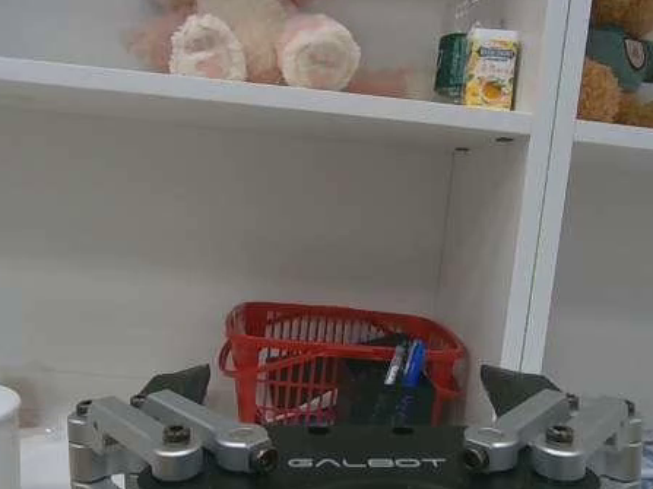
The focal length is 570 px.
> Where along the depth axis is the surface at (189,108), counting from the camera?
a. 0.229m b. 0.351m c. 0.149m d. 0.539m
d
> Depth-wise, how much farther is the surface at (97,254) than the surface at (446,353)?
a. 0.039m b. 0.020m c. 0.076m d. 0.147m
d
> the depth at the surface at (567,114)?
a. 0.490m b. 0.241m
a
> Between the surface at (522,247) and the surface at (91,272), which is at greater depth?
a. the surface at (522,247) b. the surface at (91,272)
b
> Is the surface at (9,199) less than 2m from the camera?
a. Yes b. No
a
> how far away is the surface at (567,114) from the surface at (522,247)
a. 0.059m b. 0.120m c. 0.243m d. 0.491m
b
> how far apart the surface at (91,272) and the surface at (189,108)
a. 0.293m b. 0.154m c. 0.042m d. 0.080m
a
